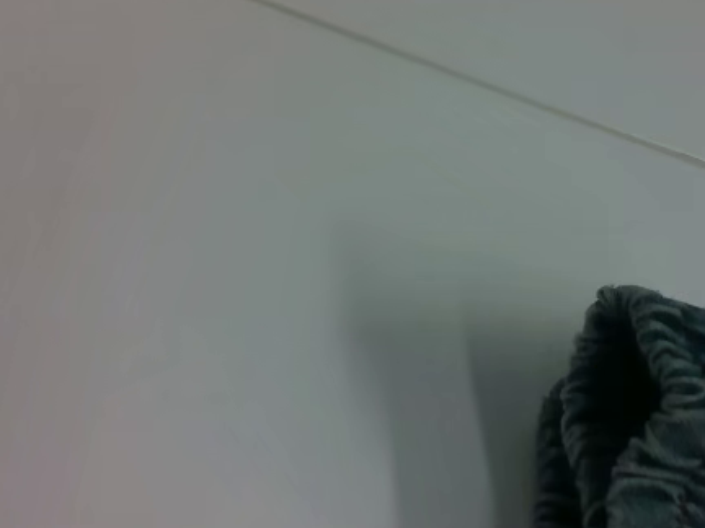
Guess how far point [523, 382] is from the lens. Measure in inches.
Point [523, 382] sits about 10.6 in away.
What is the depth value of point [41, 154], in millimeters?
I'd say 250 mm.
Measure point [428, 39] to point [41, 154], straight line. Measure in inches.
Estimated: 6.1 in.
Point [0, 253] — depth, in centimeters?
Approximately 22.8 cm.
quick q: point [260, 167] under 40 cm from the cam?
yep
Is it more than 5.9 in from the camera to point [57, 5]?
yep
